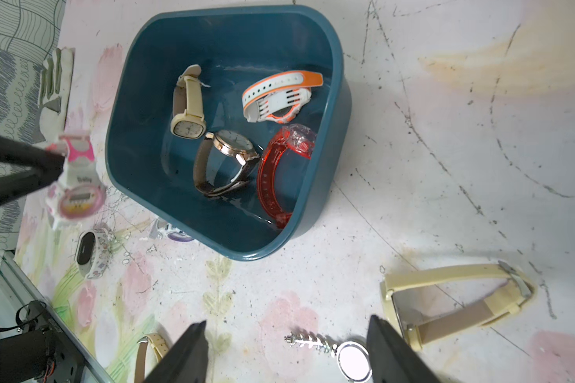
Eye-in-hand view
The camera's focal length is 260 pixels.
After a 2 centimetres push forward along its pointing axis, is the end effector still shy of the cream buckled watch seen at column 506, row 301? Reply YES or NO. YES.
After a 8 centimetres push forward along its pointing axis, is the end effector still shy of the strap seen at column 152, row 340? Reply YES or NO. YES.
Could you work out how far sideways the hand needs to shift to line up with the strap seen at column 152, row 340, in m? Looks like 0.146 metres to the left.
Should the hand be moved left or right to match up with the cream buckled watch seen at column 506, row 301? Easy: right.
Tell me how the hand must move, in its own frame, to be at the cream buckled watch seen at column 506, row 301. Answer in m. It's 0.121 metres to the right, 0.029 metres down and 0.042 metres forward.
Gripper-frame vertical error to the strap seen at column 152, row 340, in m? The gripper's vertical error to the strap seen at column 152, row 340, expressed in its own frame, is 0.180 metres down.
